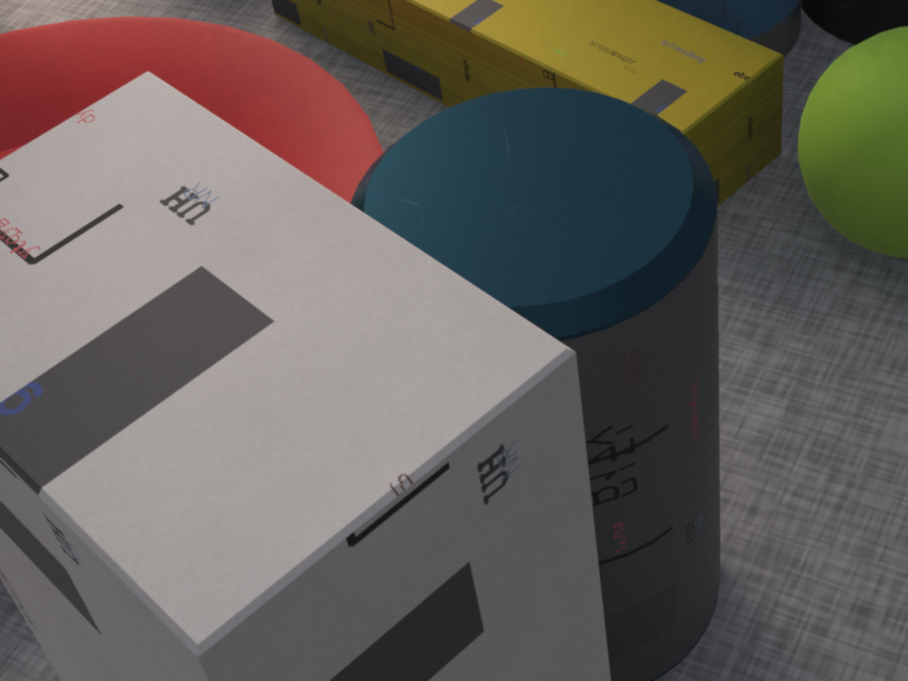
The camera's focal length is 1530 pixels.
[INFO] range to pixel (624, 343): 25.4 cm
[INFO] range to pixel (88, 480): 19.0 cm
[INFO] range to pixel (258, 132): 47.3 cm
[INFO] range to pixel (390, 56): 49.4 cm
